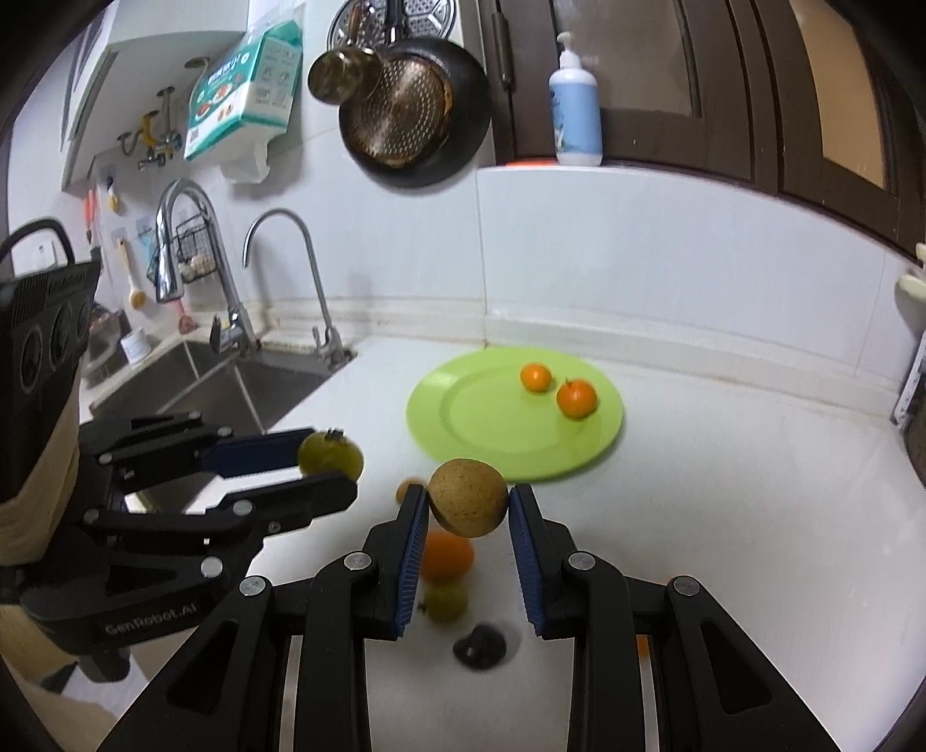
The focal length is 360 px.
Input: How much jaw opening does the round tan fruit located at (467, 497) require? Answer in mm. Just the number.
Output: 28
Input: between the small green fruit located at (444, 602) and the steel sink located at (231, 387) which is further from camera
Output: steel sink
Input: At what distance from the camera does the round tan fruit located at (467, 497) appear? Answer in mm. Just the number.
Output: 110
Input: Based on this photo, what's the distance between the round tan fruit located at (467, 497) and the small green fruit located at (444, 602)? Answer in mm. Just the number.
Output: 122
